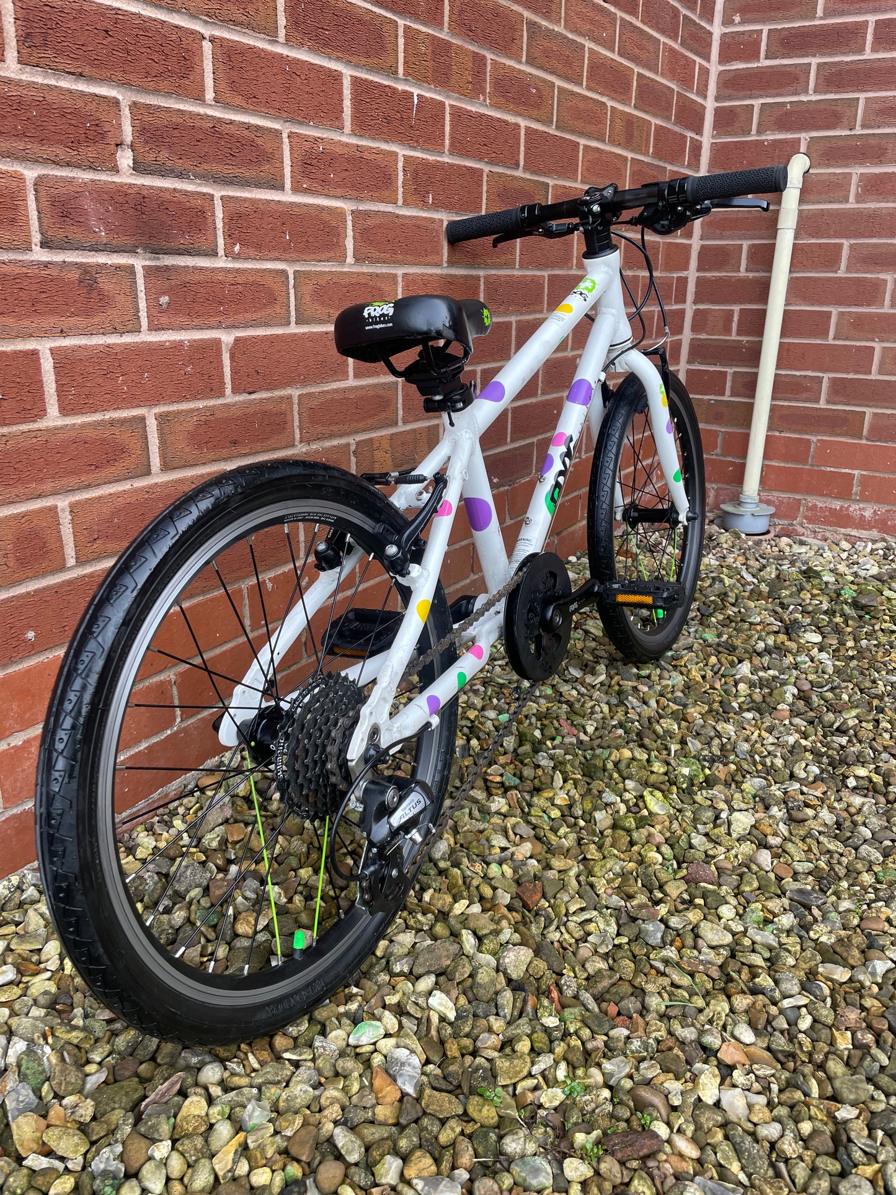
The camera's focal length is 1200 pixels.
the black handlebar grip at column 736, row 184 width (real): 3 cm
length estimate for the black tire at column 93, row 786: 43 cm
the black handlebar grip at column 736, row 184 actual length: 11 cm
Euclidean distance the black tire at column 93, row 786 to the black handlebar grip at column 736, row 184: 91 cm
